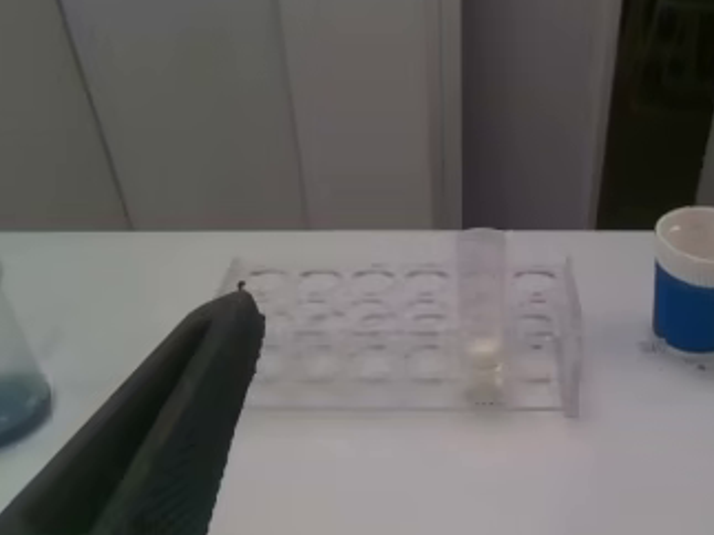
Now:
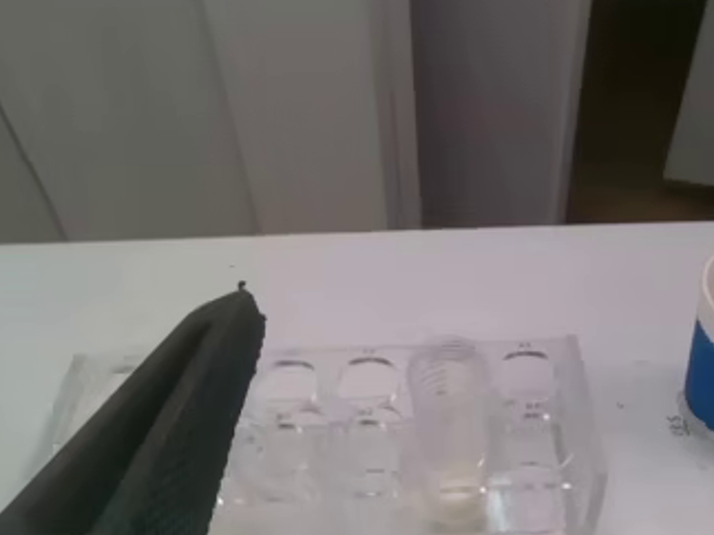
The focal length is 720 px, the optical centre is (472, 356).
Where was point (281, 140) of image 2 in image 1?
[348, 216]
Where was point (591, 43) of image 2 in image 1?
[619, 158]
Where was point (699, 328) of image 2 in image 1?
[658, 266]
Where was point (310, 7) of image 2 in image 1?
[381, 105]
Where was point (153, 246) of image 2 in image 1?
[268, 236]
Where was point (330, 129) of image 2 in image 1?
[390, 204]
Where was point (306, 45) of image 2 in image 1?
[375, 135]
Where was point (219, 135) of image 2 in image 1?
[295, 214]
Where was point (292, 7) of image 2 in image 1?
[367, 105]
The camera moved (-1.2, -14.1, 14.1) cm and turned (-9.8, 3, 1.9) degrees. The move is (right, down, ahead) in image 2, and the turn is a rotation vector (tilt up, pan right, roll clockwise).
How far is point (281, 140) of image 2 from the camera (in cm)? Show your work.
In image 1: (348, 216)
Lens distortion: small
Without the rotation = (348, 216) rotated by (9.8, -3, -1.9) degrees = (294, 85)
Shift in y = 85 - 140 = -55 px
Pixels from centre = 85 - 356 = -271 px
Depth = (focal length · move down - pixels from centre · move ahead) / shift = (720 · (-14.1) - (-271) · 14.1) / (-55) = (-10152 - (-3821.1)) / (-55) = -6330.9 / (-55) = 115.1 cm
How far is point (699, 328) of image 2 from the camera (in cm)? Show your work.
In image 1: (658, 266)
Lens distortion: small
Without the rotation = (658, 266) rotated by (9.8, -3, -1.9) degrees = (619, 133)
Shift in y = 133 - 328 = -195 px
Pixels from centre = 133 - 356 = -223 px
Depth = (focal length · move down - pixels from centre · move ahead) / shift = (720 · (-14.1) - (-223) · 14.1) / (-195) = (-10152 - (-3144.3)) / (-195) = -7007.7 / (-195) = 35.9 cm
